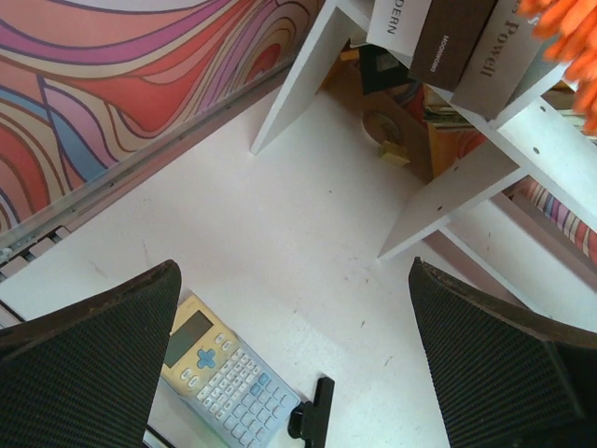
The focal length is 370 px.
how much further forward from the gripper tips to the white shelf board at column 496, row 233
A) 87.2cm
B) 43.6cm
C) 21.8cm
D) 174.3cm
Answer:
C
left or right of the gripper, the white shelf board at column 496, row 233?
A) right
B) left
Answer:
A
